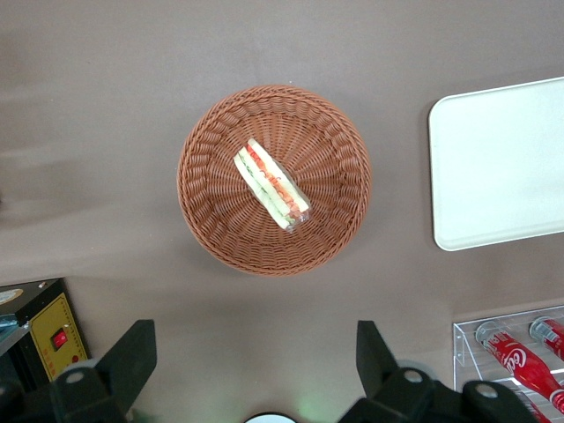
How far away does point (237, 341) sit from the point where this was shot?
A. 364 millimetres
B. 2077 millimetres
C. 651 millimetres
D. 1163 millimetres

C

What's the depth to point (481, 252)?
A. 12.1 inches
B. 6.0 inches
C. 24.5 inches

C

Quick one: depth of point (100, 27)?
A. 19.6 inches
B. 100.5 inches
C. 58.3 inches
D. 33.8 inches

A

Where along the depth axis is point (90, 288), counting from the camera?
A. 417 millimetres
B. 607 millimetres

B

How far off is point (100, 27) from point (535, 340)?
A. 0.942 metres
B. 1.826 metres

A

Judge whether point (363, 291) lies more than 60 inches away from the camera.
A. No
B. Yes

A

